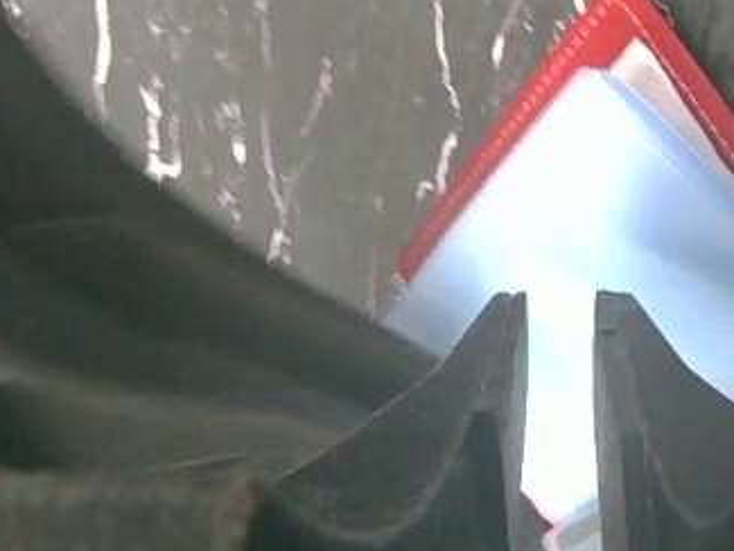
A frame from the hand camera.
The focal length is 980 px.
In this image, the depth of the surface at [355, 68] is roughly 24.8 centimeters.
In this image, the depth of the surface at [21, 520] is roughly 3.6 centimeters.
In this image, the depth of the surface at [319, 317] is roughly 19.9 centimeters.
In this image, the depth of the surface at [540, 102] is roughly 19.5 centimeters.
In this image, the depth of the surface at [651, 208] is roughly 16.8 centimeters.
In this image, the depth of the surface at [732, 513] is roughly 3.9 centimeters.
